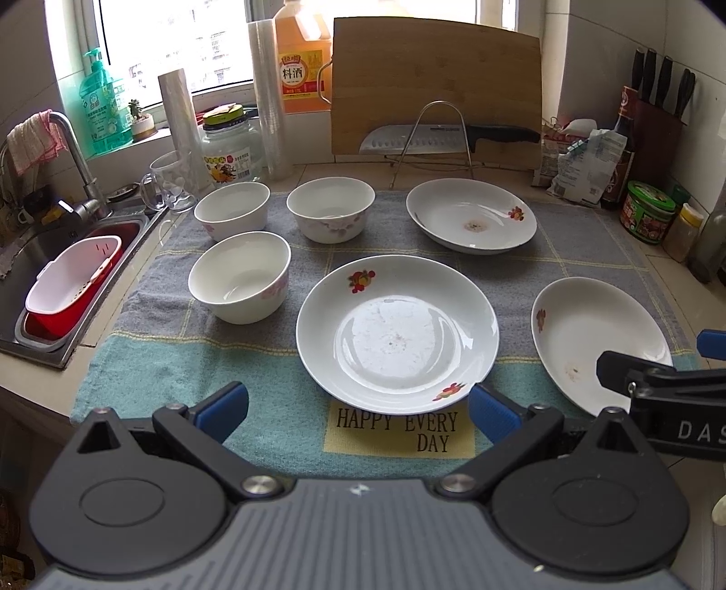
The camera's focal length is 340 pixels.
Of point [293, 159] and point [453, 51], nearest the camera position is point [453, 51].
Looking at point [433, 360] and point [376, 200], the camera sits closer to point [433, 360].
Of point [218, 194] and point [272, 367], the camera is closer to point [272, 367].
